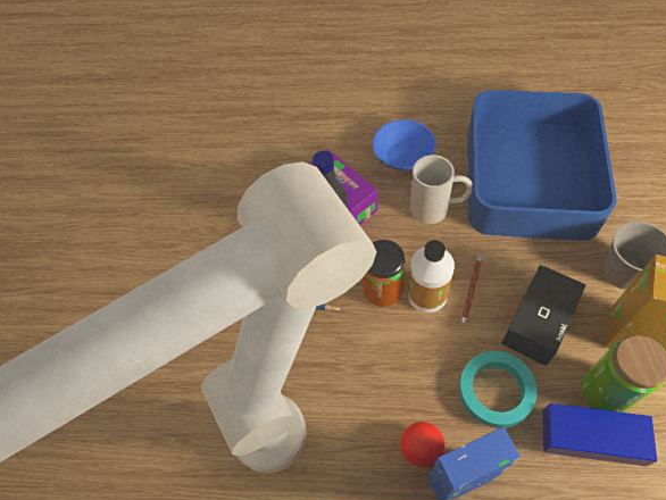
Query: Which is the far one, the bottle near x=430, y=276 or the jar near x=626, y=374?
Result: bottle
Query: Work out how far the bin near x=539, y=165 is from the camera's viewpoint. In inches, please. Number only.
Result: 41.8
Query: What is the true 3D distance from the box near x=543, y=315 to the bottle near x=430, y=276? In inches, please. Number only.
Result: 7.2
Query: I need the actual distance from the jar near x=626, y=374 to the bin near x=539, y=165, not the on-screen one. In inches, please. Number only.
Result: 18.5
